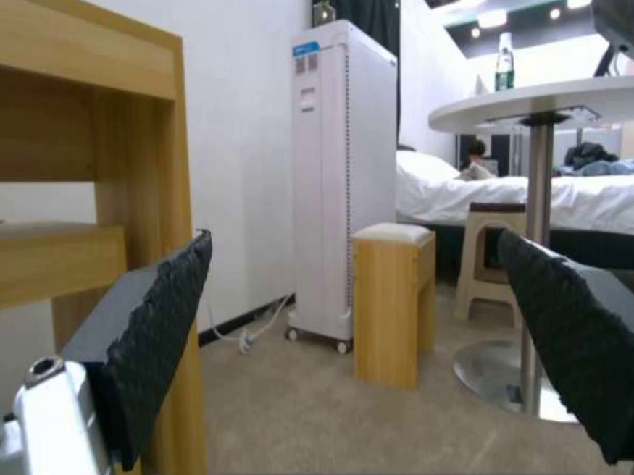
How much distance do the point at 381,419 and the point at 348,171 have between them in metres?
0.741

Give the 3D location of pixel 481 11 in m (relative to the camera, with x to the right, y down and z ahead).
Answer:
(2.702, -2.782, 5.690)

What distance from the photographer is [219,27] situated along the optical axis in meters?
1.724

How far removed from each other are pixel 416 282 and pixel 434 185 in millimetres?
1454

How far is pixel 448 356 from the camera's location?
1508mm

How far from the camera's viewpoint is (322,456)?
97.2cm

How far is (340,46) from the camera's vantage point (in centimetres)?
141.0

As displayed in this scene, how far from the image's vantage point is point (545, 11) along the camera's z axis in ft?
17.489

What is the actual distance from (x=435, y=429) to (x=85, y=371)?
1155mm

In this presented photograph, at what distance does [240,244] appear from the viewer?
1.875 m

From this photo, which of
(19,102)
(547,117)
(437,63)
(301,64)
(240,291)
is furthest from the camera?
(437,63)

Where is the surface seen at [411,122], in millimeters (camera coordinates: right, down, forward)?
(1041, -944, 3827)

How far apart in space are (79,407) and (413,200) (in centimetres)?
268.2

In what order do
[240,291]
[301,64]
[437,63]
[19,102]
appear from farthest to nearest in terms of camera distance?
[437,63] → [240,291] → [301,64] → [19,102]

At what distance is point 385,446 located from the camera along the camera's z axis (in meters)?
1.003

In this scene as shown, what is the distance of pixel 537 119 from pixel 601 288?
4.215 ft

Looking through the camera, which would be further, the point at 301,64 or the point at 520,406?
the point at 301,64

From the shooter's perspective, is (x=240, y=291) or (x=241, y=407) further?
(x=240, y=291)

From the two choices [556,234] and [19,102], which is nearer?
[19,102]

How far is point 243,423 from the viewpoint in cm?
110.6

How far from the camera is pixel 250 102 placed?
190.4 cm

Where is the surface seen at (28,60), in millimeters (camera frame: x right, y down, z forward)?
(-434, -200, 546)

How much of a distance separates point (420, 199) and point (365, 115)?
3.901ft
